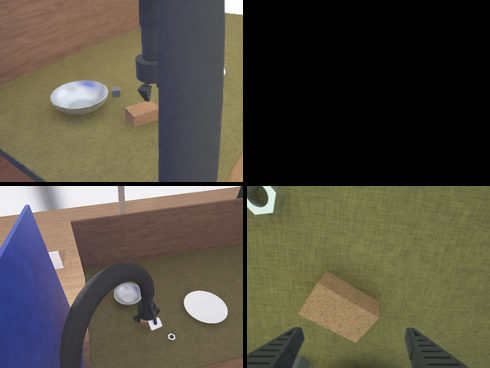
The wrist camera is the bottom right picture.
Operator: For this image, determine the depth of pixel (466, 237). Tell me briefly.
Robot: Around 17 cm.
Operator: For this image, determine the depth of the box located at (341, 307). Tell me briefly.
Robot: Around 17 cm.
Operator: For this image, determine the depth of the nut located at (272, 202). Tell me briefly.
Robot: Around 14 cm.
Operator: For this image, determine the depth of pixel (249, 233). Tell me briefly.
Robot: Around 17 cm.
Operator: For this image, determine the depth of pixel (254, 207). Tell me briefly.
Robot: Around 15 cm.
